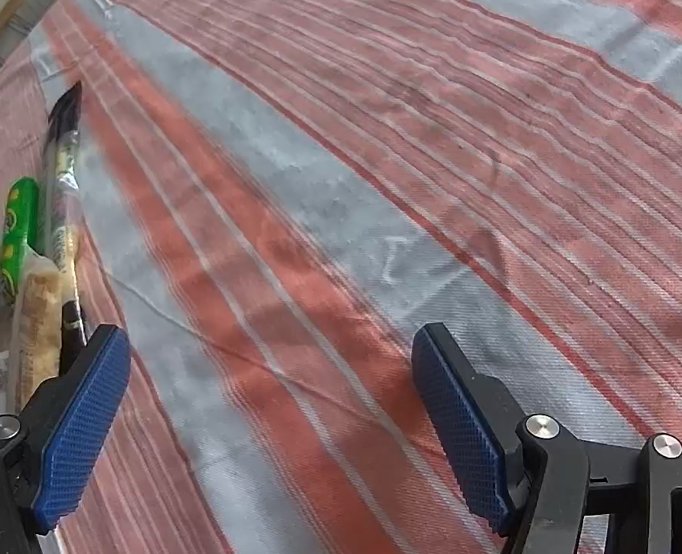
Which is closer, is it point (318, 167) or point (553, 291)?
point (553, 291)

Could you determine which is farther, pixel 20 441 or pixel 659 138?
pixel 659 138

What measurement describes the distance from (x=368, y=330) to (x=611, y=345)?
0.224 feet

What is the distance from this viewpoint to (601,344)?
0.11m

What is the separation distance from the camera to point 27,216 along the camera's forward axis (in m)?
0.22

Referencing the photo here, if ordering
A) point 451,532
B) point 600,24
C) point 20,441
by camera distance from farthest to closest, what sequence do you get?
point 600,24 > point 451,532 > point 20,441

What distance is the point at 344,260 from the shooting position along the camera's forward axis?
148mm

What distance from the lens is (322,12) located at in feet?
0.64

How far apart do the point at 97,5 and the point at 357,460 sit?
44.7cm

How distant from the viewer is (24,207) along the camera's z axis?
8.87 inches

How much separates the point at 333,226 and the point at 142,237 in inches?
3.68

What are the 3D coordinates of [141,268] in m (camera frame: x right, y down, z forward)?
(-0.083, -0.002, 0.188)

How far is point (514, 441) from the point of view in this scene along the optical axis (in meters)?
0.08

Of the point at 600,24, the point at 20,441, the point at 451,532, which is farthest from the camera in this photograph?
the point at 600,24

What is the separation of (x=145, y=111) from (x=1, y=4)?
265.7 centimetres

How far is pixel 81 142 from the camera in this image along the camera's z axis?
25.5 cm

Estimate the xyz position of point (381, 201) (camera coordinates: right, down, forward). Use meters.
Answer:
(0.013, -0.024, 0.149)

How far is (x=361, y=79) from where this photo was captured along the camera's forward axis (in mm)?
170

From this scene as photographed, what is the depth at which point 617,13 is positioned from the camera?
5.07 inches

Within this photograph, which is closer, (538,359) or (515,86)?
(538,359)

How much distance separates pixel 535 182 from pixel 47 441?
0.443 ft

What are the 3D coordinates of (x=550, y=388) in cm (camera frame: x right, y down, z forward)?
(5.3, 2.9, 10.9)

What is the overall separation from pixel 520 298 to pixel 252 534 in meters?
0.10
